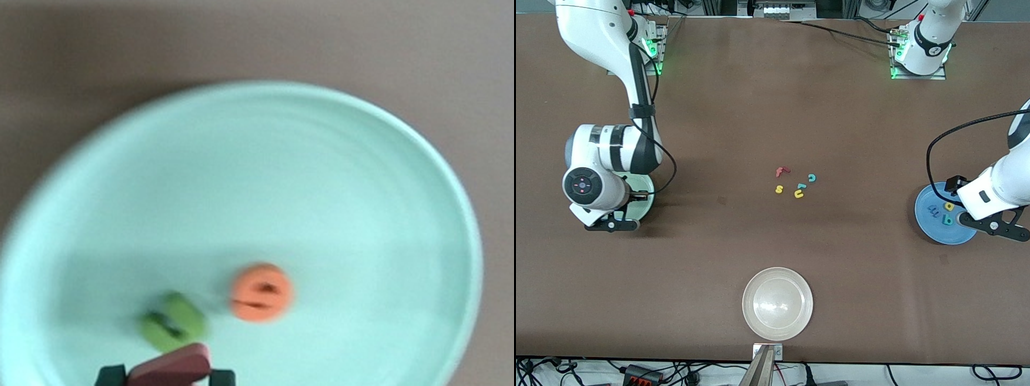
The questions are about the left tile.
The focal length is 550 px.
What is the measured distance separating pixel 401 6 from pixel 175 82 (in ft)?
0.30

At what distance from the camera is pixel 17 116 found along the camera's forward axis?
19.5 cm

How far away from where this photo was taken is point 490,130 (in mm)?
247

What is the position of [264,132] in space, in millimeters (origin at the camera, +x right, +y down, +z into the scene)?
(3, -23, 213)

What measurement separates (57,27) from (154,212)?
0.08 metres

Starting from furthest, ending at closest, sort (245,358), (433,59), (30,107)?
(245,358) > (433,59) > (30,107)

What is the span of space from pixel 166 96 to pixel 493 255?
17.3 centimetres

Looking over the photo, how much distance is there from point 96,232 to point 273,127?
0.261ft

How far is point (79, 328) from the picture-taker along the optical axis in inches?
8.82

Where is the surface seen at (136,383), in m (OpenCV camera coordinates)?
(-0.034, 0.053, 0.151)

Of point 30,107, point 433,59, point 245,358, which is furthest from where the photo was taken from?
point 245,358

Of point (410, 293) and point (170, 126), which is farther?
point (410, 293)

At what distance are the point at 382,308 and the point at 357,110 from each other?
0.336 ft

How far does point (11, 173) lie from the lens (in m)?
0.20

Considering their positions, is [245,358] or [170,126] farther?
[245,358]

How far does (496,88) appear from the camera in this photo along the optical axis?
0.24m

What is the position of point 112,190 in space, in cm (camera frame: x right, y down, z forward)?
(-5.5, -0.1, 20.5)

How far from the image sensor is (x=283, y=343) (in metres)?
0.26

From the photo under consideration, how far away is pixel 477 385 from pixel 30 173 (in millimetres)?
250

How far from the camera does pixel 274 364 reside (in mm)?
258

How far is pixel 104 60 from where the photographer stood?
0.20 meters

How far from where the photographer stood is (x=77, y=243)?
0.21m

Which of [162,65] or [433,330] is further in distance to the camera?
[433,330]
